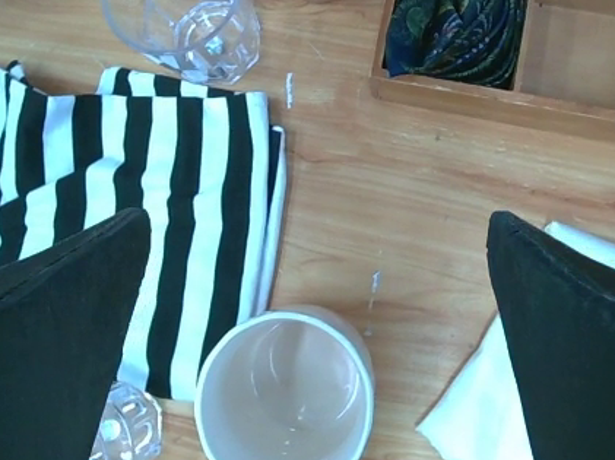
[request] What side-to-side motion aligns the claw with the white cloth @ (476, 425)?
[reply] That's 8.8 centimetres right.
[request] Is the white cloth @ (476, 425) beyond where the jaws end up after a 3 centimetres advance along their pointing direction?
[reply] Nope.
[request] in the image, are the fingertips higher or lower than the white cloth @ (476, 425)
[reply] The fingertips are higher in the image.
